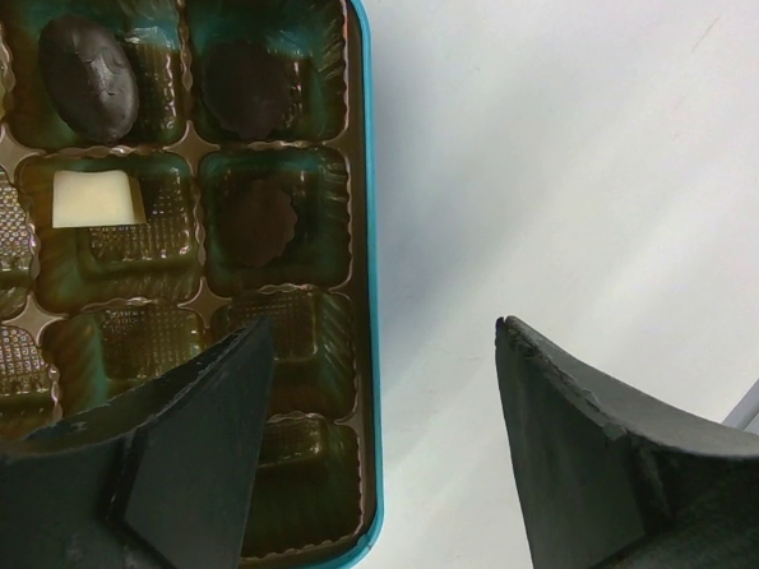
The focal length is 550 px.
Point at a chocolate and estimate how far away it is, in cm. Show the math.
Position in the image: (86, 68)
Edge pixels: (50, 97), (128, 59)
Span in pixels = √((128 − 50)² + (97 − 59)²) = 87 px
Actual span ≈ 2.3 cm
Distance from the camera = focal length × actual span ÷ span in pixels = 550 × 2.3 ÷ 87 = 14.5 cm
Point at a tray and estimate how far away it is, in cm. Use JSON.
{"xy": [21, 317], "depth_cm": 15.3}
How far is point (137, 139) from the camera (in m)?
0.154
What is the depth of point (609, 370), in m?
0.267
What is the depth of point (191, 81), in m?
0.152
